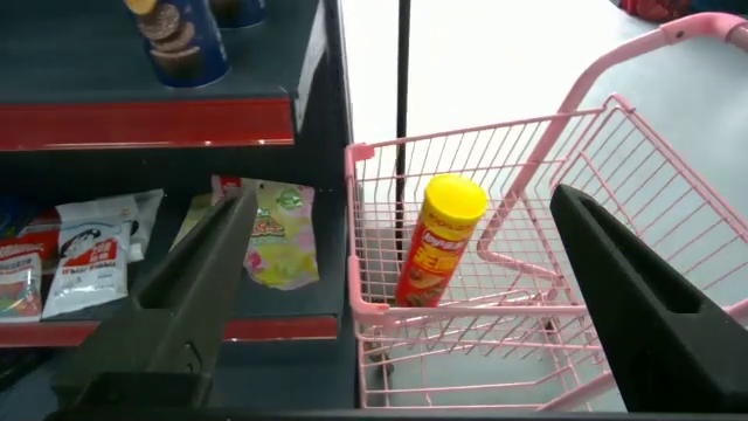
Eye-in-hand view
the big yellow can lid seen at <456, 197>/the pink cart seen at <528, 367> farther from lens ... pink cart
estimated width of the big yellow can lid seen at <456, 197> (mm) ... 65
